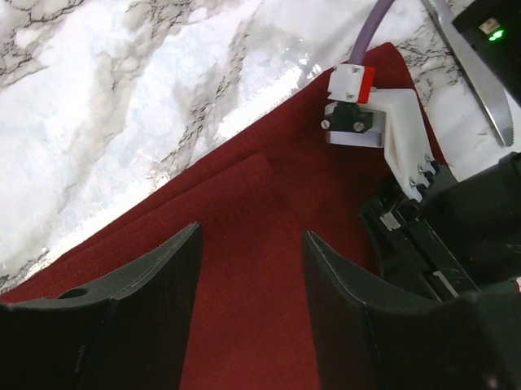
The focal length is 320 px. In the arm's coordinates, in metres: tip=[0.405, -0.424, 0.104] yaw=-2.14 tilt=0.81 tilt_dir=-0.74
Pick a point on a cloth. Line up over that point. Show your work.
Cloth: at (275, 183)
Where the gripper would land: (235, 218)
Offset right in the picture: about 0.027 m
Offset up in the picture: about 0.024 m
Picture right, in the arm's axes = (cos(yaw), sin(yaw)) = (cos(-2.14), sin(-2.14)) = (-0.539, -0.842)
Picture up, in the arm's axes = (-sin(yaw), cos(yaw)) = (0.842, -0.539)
Move = offset right * picture right + offset up * picture up = 0.027 * (-0.539, -0.842) + 0.024 * (0.842, -0.539) = (0.006, -0.036) m
New position = tip + move = (0.405, -0.424) + (0.006, -0.036) = (0.411, -0.460) m
Distance to move = sqrt(0.006^2 + (-0.036)^2) = 0.036 m
Already lined up (within 0.02 m)? 0.036 >= 0.02, so no
